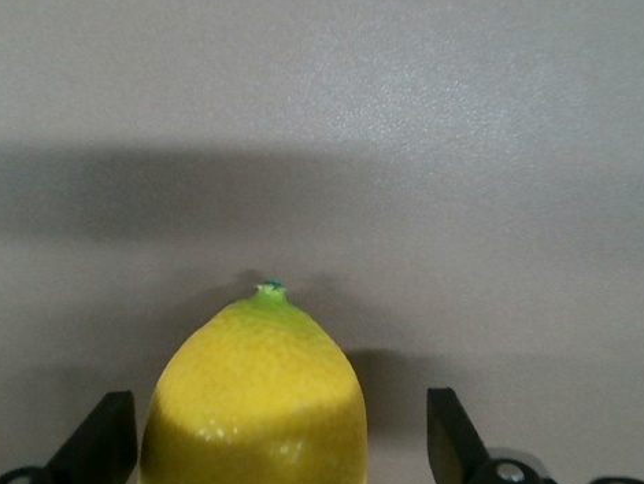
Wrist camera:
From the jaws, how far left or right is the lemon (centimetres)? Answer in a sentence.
In the left-right direction, the lemon is displaced from the claw by 0.4 cm to the left.
